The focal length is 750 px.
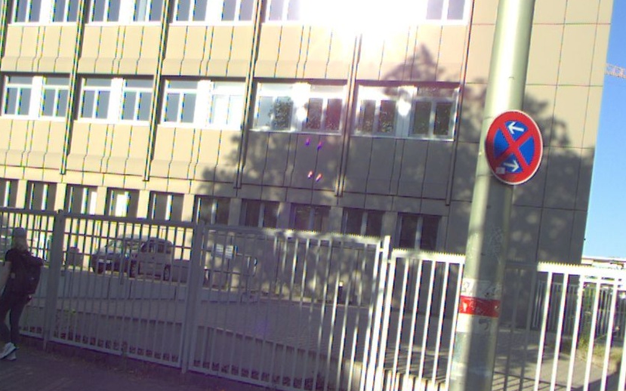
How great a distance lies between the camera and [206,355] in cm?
953

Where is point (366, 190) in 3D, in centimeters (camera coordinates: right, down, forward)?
(222, -15, 3198)

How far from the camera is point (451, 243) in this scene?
30.7 metres

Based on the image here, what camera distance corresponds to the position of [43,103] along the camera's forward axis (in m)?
37.8

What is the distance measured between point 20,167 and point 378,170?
18291 millimetres

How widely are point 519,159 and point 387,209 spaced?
2523 centimetres

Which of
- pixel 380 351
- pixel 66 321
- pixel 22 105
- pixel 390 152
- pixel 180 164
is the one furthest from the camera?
pixel 22 105

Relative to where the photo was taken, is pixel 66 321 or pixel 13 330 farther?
pixel 66 321

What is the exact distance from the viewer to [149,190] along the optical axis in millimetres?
34913

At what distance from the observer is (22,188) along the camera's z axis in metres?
37.0

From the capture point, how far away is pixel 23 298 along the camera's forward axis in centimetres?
935

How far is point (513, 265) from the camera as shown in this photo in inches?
292

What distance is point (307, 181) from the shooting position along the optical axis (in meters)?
32.8

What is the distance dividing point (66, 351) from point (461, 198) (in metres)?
23.0

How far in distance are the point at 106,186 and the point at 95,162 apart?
52.3 inches

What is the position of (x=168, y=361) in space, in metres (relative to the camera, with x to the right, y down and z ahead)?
(-1.88, 2.07, 9.41)

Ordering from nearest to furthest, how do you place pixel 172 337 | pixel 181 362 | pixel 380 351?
pixel 380 351
pixel 181 362
pixel 172 337

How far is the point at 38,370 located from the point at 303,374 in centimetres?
332

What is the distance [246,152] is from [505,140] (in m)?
27.9

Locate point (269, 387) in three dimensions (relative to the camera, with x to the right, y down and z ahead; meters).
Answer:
(-0.51, 2.13, 8.42)

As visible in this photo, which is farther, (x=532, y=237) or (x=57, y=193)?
(x=57, y=193)

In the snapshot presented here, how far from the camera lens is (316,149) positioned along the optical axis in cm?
3304

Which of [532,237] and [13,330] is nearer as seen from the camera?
[13,330]
